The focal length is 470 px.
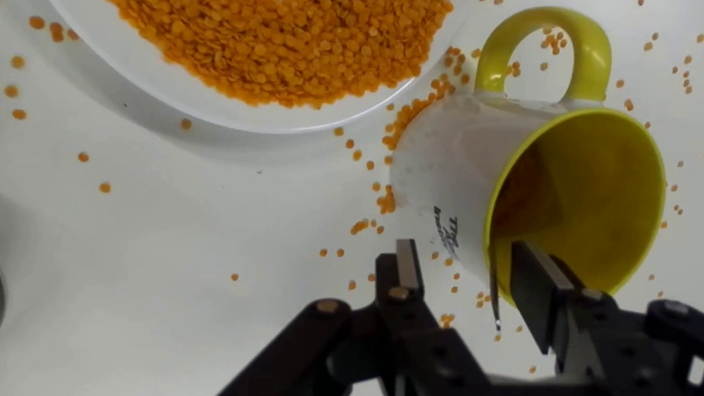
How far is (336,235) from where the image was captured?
0.813 ft

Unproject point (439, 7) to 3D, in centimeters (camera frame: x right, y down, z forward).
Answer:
(4.0, -8.7, 21.6)

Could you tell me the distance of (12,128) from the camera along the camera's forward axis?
0.635ft

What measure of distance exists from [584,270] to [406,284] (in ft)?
0.365

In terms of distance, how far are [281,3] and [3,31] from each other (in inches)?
4.11

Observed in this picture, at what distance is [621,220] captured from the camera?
19.4 centimetres

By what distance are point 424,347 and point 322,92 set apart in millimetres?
143

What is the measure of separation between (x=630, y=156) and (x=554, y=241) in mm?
56

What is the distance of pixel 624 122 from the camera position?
165mm

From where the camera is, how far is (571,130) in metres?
0.201

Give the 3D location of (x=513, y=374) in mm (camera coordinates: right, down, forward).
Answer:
(111, 121, 314)

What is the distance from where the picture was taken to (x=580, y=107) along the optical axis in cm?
16.2

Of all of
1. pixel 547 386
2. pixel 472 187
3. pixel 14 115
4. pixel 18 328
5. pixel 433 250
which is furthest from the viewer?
pixel 433 250

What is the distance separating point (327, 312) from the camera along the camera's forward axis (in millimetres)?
117

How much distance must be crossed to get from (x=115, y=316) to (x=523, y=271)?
0.185 meters

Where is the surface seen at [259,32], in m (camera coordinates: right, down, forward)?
(-0.038, -0.068, 0.197)

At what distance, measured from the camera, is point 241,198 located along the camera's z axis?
0.227 m

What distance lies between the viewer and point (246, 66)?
0.201 metres

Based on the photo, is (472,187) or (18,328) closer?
(472,187)

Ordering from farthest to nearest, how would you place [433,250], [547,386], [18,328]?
[433,250]
[18,328]
[547,386]

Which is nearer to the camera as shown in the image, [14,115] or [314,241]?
[14,115]

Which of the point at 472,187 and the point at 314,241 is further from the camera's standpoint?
the point at 314,241

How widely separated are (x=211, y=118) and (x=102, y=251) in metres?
0.080
